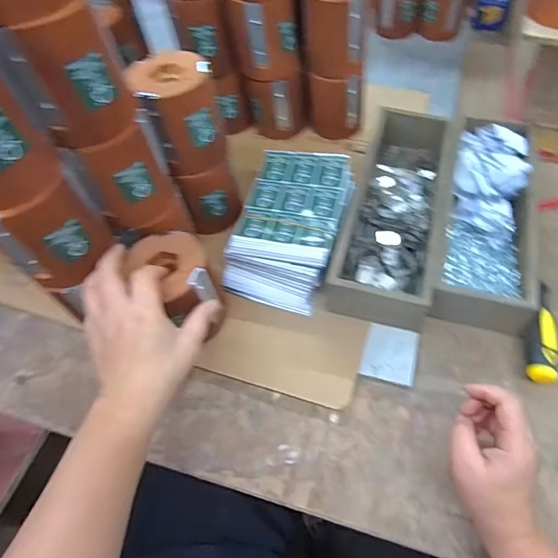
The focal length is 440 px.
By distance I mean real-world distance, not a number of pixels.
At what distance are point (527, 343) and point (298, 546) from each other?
11.84 inches

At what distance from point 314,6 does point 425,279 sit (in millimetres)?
336

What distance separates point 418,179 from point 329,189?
14.0 cm

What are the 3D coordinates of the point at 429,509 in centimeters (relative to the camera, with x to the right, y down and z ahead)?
(13.1, 19.7, 38.9)

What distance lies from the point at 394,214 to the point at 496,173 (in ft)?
0.414

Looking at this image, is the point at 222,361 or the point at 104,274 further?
the point at 222,361

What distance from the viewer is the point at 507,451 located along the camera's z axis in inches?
12.97

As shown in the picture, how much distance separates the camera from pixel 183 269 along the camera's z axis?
0.412 meters

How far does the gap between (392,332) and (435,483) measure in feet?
0.465

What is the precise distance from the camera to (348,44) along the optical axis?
1.634 feet

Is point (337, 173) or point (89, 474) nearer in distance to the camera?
point (89, 474)

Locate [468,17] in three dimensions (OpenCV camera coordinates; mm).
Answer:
(343, -474, 715)

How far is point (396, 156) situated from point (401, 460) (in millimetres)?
377

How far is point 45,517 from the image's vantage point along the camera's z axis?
0.316 m

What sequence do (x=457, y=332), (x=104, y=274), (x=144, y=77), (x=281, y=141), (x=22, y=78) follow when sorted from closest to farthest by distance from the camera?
(x=22, y=78) < (x=104, y=274) < (x=144, y=77) < (x=457, y=332) < (x=281, y=141)

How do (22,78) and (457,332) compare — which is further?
(457,332)

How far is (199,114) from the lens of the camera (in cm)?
42.6

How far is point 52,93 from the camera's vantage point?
32.9 centimetres

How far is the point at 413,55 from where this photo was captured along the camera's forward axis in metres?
0.752

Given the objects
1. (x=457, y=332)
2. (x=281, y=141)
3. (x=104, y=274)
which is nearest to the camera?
(x=104, y=274)

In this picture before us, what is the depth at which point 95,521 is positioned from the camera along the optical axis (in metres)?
0.321

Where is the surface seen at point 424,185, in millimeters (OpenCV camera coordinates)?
(189, -122, 542)

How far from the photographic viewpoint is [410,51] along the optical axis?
74.9 cm
